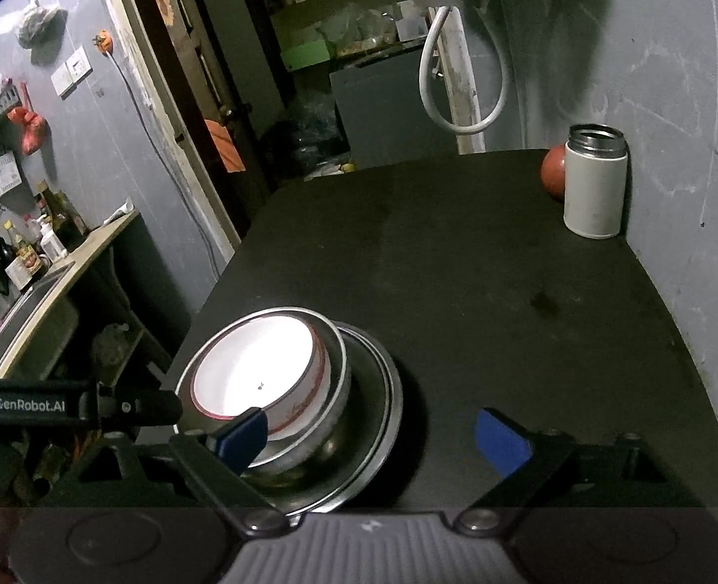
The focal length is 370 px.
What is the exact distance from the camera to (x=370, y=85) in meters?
1.070

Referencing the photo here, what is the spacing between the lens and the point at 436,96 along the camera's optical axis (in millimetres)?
1030

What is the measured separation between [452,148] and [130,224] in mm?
1117

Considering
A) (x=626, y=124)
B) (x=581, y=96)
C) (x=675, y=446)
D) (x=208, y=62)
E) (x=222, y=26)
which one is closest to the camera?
(x=675, y=446)

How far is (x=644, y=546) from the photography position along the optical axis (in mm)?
34

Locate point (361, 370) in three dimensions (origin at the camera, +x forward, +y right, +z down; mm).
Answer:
(254, 2, 54)

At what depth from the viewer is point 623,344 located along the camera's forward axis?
234 mm

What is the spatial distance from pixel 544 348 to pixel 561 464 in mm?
214

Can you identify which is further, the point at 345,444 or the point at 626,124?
the point at 626,124

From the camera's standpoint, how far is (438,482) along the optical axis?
0.673 feet

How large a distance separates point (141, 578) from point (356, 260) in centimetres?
38.8

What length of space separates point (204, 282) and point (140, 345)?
37.3cm

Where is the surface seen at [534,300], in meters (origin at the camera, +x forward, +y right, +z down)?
(0.296, 0.152, 0.006)

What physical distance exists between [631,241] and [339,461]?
0.360 metres

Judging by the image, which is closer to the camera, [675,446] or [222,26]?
[675,446]

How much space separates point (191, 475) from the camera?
0.217 feet

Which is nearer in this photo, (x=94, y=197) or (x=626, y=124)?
(x=626, y=124)

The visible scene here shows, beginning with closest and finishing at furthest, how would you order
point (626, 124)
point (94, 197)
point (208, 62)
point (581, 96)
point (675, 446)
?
point (675, 446), point (626, 124), point (581, 96), point (94, 197), point (208, 62)

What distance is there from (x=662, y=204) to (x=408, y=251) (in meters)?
0.268

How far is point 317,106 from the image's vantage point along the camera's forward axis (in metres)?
1.853

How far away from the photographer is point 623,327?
24.5 cm

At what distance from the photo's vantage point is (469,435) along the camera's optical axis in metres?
0.223

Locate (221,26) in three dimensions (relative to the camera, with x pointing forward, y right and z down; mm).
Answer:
(1519, -753, -1450)
